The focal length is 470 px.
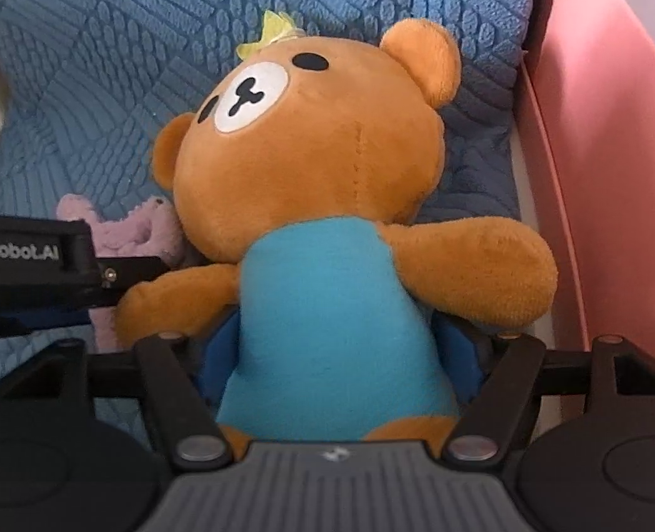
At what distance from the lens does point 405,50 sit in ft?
0.504

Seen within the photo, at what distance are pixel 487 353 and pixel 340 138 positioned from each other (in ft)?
0.246

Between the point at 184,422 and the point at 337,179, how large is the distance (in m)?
0.086

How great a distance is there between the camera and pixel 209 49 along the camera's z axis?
23.4cm

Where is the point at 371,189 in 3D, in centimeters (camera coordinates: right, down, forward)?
(1.3, -2.3, 13.4)

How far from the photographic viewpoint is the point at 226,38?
0.750 ft

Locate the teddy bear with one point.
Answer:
(325, 217)

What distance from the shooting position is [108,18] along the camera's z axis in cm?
22.8

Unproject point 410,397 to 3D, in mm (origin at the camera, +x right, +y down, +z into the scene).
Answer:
(18, 30, 99)

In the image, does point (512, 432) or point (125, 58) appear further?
point (125, 58)

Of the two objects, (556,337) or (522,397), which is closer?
(522,397)

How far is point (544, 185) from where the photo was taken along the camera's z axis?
19.4 cm

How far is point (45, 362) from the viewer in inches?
3.07

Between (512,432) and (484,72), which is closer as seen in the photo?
(512,432)

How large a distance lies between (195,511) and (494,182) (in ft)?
0.645

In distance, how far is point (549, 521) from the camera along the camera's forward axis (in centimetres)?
4.6

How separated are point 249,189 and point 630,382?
4.43 inches

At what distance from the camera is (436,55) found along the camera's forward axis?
0.487ft
